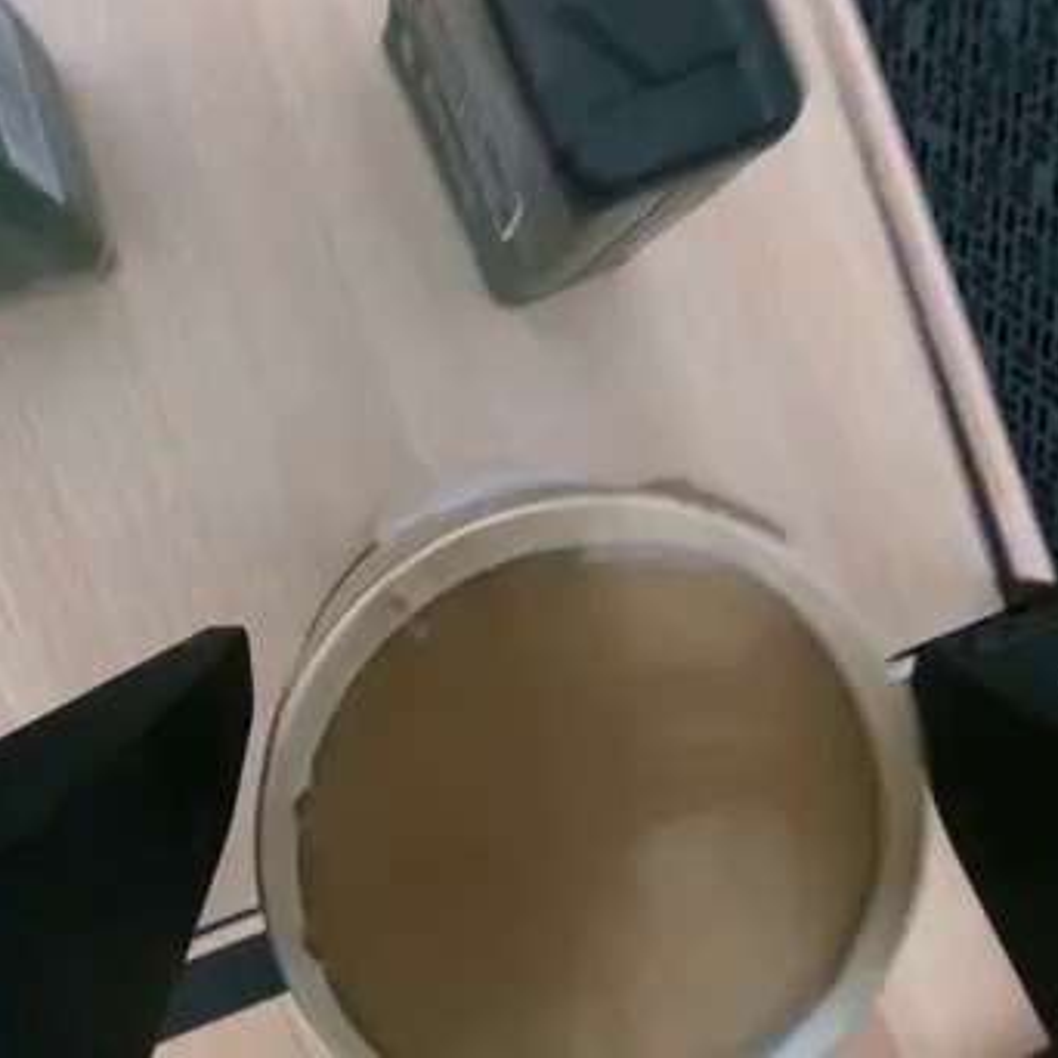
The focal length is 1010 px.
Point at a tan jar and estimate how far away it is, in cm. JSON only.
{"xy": [589, 778], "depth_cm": 8.8}
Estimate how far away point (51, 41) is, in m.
0.180
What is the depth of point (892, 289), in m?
0.199
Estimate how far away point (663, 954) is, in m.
0.089
